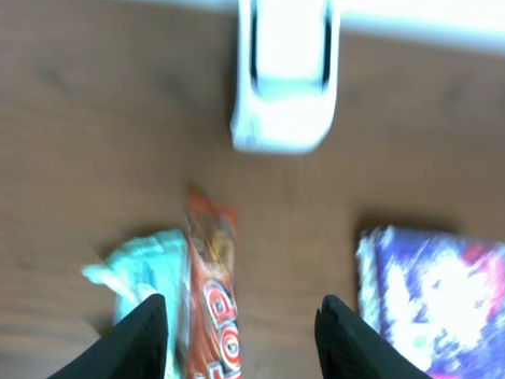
I'm aiming for the red-brown snack bar wrapper at 213,363: left or right from here?
=> left
Is the red-brown snack bar wrapper at 213,363 still farther away than 30 cm along the line the tool tip is pointing?
=> no
To get the red-brown snack bar wrapper at 213,363 straight ahead of the gripper, up or down in its camera view?
=> down
